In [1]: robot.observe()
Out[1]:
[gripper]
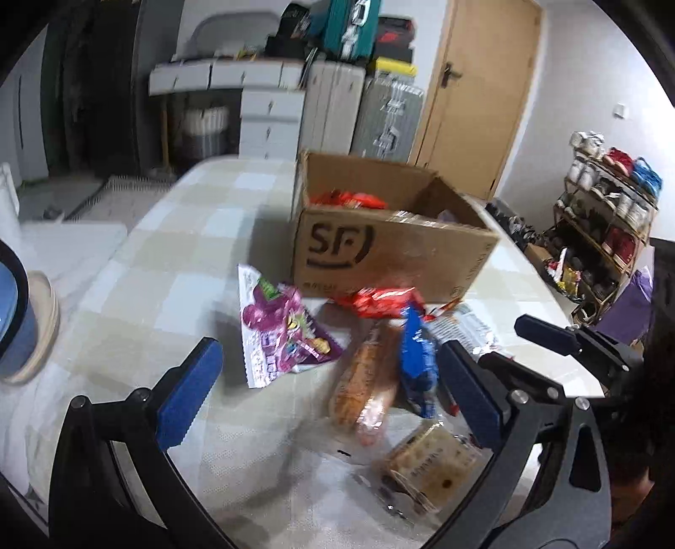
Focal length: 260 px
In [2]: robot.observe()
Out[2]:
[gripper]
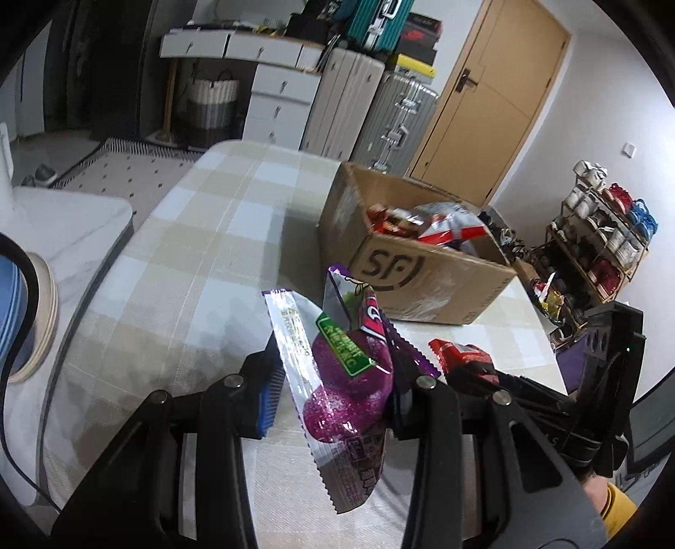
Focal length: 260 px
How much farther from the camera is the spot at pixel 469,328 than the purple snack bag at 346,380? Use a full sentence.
Taking the purple snack bag at 346,380 as the reference, the spot at pixel 469,328 is farther away by 27.2 cm.
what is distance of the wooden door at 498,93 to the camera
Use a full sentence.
In this image, the depth of the wooden door at 498,93 is roughly 160.3 cm.
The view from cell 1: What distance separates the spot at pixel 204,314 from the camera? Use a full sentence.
From the lens, the spot at pixel 204,314 is about 23.4 cm away.
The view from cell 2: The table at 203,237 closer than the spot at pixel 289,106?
yes
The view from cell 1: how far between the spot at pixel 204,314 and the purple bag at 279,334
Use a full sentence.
The distance of the spot at pixel 204,314 from the purple bag at 279,334 is about 10.9 cm.
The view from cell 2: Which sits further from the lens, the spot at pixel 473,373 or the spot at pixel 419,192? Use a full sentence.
As for the spot at pixel 419,192 and the spot at pixel 473,373, the farther away is the spot at pixel 419,192.
